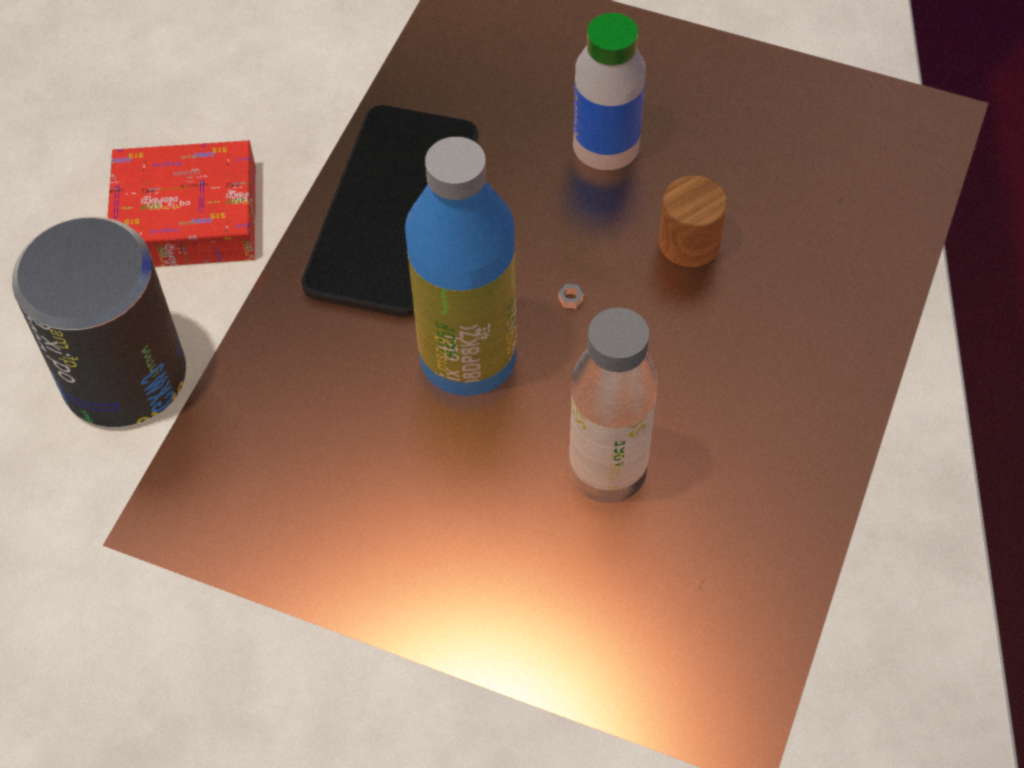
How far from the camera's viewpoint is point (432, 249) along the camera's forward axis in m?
0.834

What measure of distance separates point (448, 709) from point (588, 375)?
19.0 centimetres

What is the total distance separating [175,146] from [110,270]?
0.576 ft

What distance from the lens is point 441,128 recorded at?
1039mm

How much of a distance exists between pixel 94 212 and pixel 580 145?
309mm

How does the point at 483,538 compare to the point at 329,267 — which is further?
the point at 329,267

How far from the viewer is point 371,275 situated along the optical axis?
3.210ft

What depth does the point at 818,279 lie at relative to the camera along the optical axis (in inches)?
38.69

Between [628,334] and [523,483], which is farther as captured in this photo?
[523,483]

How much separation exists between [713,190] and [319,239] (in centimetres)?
24.2

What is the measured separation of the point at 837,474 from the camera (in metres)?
0.912

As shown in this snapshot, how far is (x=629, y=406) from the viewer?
820 millimetres

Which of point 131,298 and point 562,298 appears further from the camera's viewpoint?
point 562,298

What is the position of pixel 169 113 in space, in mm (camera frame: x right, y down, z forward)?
(-224, -177, 1060)

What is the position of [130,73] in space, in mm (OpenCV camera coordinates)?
(-254, -207, 1079)

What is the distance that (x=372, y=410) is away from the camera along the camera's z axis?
938mm

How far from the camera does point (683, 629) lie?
0.863m
